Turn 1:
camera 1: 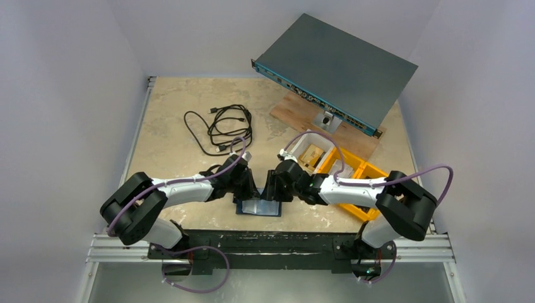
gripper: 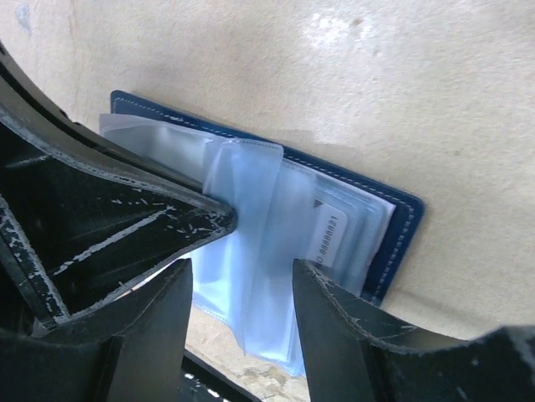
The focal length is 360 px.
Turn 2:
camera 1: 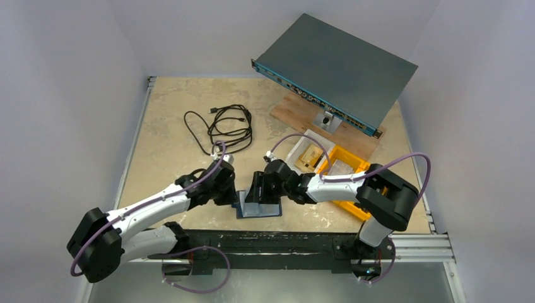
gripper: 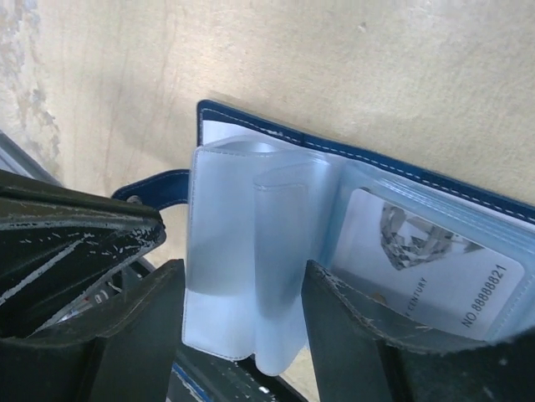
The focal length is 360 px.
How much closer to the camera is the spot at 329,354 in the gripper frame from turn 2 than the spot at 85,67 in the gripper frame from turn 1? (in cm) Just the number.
10.3
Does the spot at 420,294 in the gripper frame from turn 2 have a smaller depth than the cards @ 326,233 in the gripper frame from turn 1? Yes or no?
Yes.
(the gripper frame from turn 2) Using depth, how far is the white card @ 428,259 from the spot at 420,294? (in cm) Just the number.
1.4
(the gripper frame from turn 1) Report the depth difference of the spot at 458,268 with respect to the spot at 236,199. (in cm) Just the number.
-2.7
